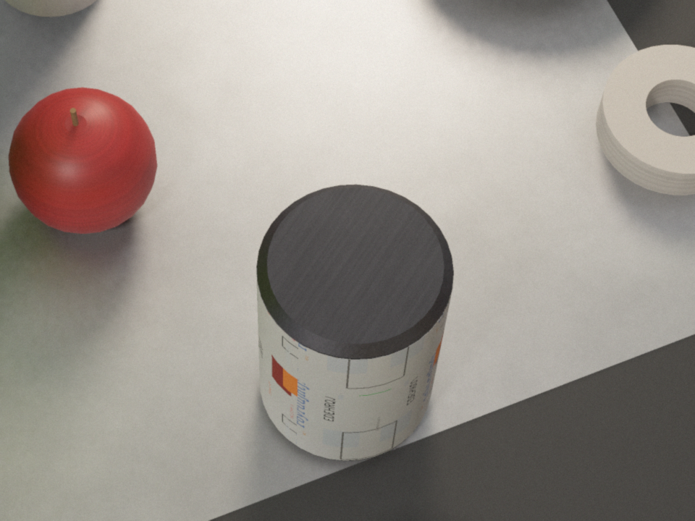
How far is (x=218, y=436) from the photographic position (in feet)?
2.232

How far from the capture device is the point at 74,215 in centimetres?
68.8

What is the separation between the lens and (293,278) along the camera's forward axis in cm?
59.3

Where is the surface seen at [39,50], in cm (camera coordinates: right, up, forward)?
(-14.8, 10.1, 77.2)

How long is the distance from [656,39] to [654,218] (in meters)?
0.102

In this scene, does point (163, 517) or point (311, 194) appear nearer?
point (311, 194)

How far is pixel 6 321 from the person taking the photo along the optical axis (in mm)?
702

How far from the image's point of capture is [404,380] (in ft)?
2.017

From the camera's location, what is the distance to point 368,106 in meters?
0.763

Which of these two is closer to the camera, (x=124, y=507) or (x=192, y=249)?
(x=124, y=507)

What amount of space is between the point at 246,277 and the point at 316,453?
3.64 inches

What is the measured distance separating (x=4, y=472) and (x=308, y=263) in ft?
0.562

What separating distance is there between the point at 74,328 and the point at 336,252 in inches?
6.21

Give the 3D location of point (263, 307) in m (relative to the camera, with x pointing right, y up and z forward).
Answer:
(-0.031, -0.018, 0.596)

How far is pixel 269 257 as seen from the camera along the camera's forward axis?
1.959 ft

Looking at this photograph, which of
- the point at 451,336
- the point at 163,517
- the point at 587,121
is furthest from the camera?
the point at 587,121

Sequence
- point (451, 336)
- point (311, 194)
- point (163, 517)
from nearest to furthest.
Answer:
point (311, 194)
point (163, 517)
point (451, 336)

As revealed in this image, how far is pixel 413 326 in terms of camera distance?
586 millimetres

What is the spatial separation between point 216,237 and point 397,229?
0.145 m

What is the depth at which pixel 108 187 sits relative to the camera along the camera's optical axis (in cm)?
68.3

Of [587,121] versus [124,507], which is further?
[587,121]

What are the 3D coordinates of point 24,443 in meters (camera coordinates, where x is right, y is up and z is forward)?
(-0.136, -0.077, 0.676)

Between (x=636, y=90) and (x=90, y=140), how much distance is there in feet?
0.837
